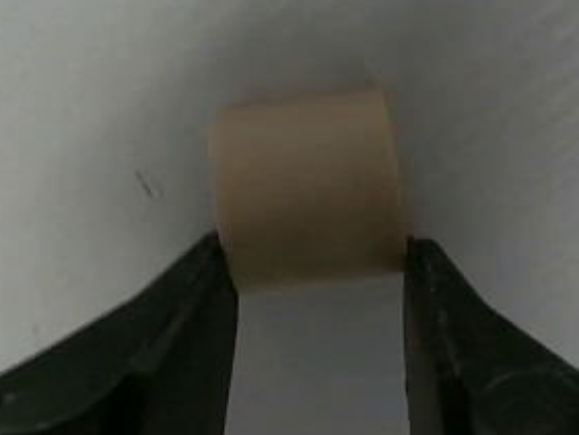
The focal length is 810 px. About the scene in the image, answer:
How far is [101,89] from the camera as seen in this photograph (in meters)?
0.138

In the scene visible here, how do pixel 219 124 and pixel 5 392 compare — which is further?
pixel 219 124

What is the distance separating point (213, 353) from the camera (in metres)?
0.124

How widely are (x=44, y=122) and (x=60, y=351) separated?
0.189 ft

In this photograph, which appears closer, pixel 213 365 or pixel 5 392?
pixel 5 392

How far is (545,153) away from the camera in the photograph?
0.467 feet

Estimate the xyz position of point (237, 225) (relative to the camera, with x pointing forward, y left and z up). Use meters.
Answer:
(0.130, 0.008, -0.001)

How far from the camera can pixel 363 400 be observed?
6.58 inches

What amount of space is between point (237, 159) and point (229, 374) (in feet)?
0.122

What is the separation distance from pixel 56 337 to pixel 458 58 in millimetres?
92

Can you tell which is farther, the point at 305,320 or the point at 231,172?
the point at 305,320

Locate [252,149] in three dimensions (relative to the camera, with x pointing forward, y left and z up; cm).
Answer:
(12.8, 0.6, 1.1)

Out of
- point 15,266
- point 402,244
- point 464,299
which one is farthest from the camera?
point 15,266

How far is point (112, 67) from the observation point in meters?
0.136

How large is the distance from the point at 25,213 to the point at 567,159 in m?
0.098

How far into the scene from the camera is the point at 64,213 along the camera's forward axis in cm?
14.8

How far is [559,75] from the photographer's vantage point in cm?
13.6

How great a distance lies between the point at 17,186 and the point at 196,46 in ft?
0.135

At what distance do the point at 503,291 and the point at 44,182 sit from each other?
8.7cm

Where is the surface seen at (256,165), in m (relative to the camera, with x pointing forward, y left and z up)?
(0.127, 0.005, 0.008)

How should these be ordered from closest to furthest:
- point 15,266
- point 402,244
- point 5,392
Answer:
point 5,392
point 402,244
point 15,266

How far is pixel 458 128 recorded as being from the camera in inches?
5.53

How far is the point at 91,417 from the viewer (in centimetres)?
7.0
